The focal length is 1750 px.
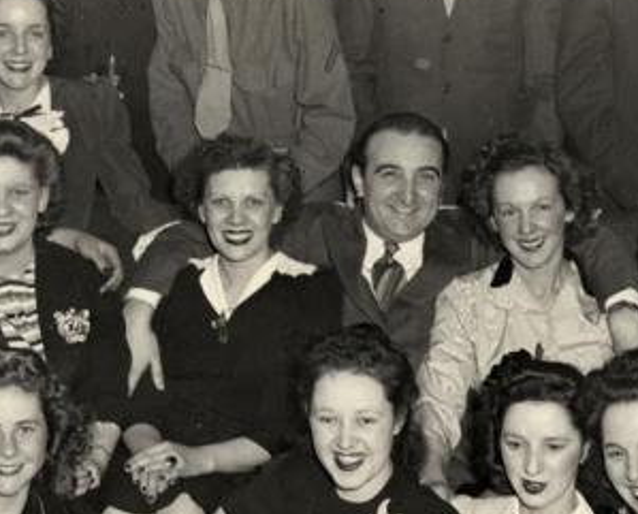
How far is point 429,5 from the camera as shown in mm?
3133

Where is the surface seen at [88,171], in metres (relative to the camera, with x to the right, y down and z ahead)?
(-0.41, -0.15, 3.12)

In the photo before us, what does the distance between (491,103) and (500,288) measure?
364mm

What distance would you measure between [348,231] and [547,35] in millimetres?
508

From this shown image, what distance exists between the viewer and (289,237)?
3079 millimetres

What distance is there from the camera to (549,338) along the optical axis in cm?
297

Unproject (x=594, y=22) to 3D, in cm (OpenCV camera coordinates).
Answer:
(49, -42, 312)

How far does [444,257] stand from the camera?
307 cm

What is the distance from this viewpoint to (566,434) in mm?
2632

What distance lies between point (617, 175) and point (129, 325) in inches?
36.0

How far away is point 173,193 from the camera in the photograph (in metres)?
3.15

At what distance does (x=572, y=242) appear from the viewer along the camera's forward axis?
3.03 m

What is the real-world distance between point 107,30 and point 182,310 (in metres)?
0.54

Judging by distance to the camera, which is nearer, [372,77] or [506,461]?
[506,461]

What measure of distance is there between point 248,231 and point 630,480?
2.61 ft

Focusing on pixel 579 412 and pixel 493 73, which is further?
pixel 493 73

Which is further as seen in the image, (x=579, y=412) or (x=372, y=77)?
(x=372, y=77)

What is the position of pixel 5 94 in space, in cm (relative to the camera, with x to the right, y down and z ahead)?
(-55, -29, 309)

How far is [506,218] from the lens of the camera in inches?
118

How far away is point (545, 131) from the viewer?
10.4 ft

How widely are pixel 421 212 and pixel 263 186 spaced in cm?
28
